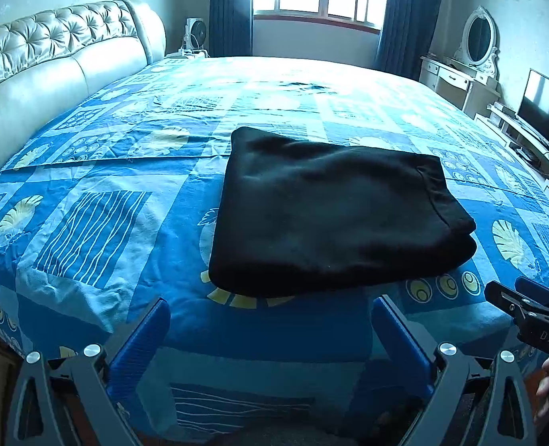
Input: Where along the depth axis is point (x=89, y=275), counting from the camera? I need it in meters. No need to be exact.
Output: 0.21 m.
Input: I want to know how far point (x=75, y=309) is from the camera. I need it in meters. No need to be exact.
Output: Roughly 0.18 m.
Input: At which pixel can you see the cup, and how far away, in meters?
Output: I don't see the cup anywhere in the frame.
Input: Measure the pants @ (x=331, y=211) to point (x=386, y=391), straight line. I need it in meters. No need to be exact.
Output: Around 0.19 m.
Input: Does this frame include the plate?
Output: nope
